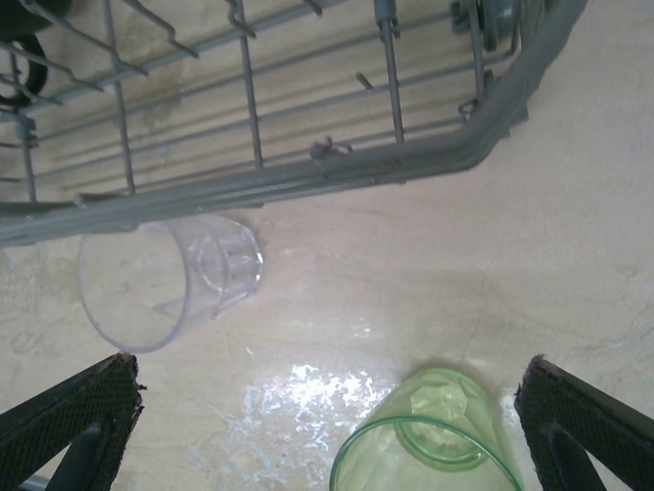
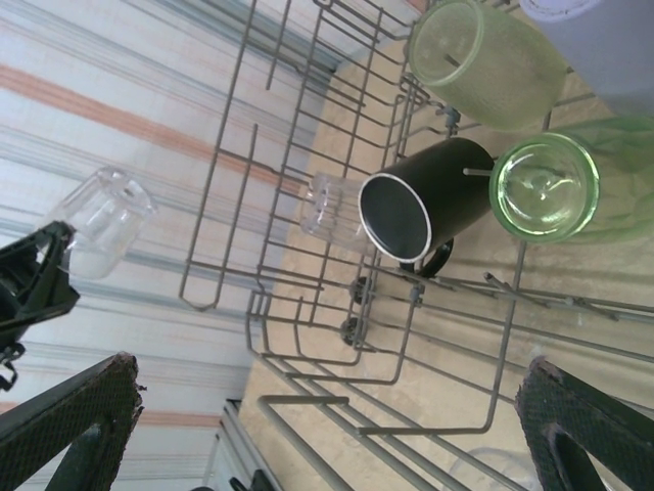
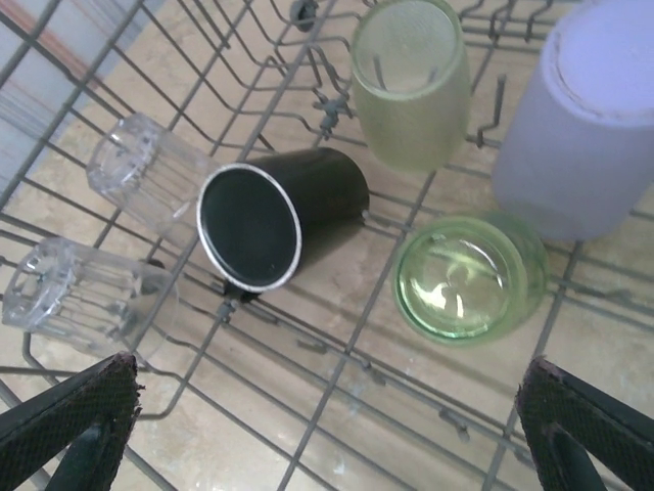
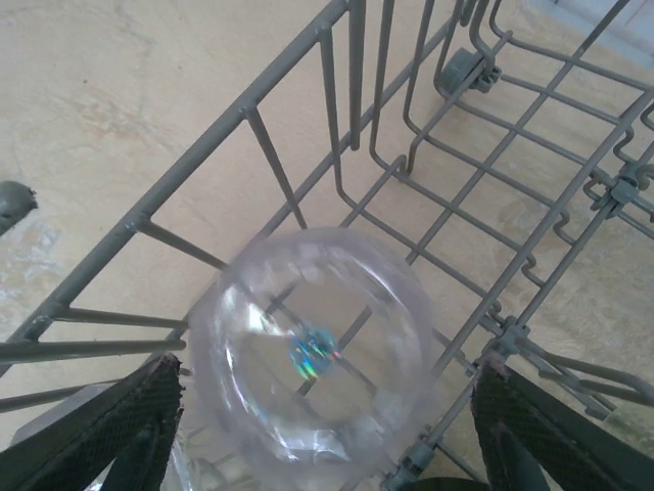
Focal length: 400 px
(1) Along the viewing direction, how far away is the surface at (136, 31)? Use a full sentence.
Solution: The surface at (136, 31) has a depth from the camera of 0.310 m.
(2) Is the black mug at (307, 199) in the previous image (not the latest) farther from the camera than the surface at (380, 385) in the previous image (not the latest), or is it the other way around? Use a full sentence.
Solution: Of the black mug at (307, 199) in the previous image (not the latest) and the surface at (380, 385) in the previous image (not the latest), the one farther from the camera is the surface at (380, 385) in the previous image (not the latest).
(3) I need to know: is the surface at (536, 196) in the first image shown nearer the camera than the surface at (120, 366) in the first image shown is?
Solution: nope
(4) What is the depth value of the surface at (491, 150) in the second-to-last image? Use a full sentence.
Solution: In camera coordinates, the surface at (491, 150) in the second-to-last image has a depth of 0.338 m.
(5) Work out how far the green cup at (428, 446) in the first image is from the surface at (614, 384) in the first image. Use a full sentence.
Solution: The surface at (614, 384) in the first image lies at a distance from the green cup at (428, 446) in the first image of about 0.110 m.
